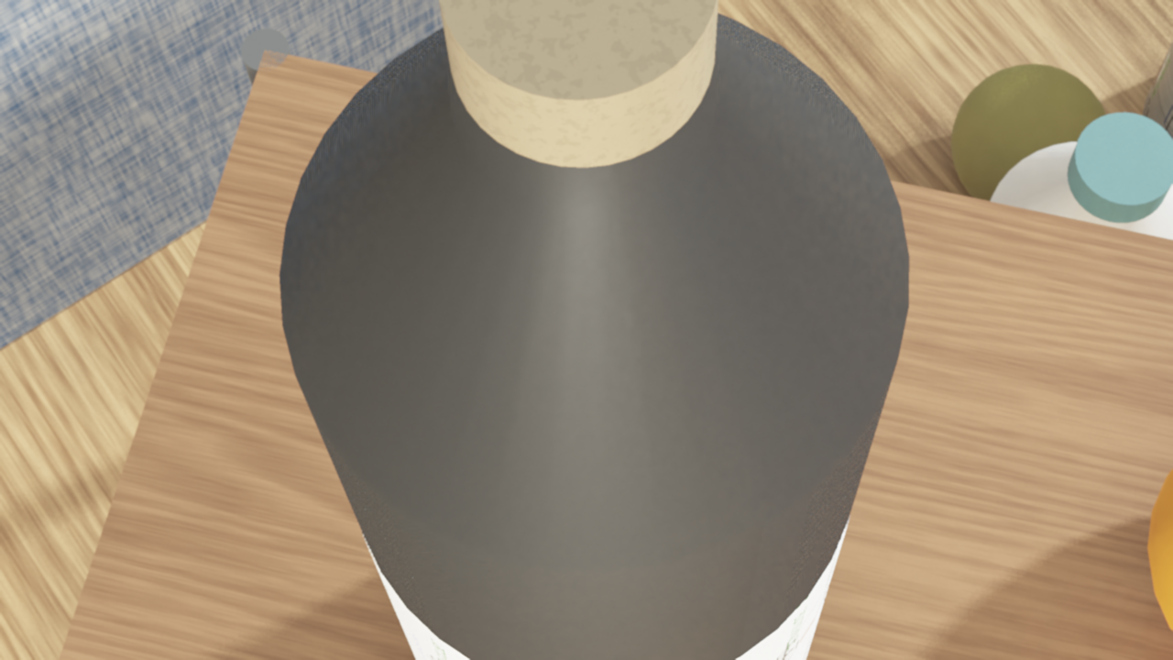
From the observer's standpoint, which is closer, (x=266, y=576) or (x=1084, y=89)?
(x=266, y=576)

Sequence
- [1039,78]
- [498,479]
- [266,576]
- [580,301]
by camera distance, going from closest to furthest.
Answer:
[580,301] < [498,479] < [266,576] < [1039,78]

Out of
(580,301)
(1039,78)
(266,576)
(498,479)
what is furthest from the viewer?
(1039,78)

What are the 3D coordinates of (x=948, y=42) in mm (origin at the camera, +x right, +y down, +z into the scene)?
(143, -113, 857)

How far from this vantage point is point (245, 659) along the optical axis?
521 millimetres

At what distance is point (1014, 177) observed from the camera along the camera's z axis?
0.687 meters

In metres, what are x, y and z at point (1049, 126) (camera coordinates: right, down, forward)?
(0.166, -0.073, 0.778)

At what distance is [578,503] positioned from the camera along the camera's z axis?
0.279m

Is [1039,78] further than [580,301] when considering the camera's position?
Yes

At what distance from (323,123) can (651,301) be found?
0.328m

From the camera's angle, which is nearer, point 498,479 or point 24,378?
point 498,479

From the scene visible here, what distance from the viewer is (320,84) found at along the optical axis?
57.7cm

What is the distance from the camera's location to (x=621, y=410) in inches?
10.57

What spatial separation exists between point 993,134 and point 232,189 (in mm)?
326

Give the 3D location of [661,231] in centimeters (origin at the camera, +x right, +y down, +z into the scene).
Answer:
(0.9, -1.1, 25.2)

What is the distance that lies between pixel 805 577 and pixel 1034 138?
1.521ft

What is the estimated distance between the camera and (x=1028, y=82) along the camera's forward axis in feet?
2.582

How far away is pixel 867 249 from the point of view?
0.947ft

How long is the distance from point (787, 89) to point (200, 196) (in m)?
0.851

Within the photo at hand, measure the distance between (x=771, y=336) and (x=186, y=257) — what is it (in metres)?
0.587

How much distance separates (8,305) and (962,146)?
507 mm

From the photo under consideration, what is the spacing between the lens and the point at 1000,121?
784 mm

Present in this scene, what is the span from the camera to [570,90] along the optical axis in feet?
0.738
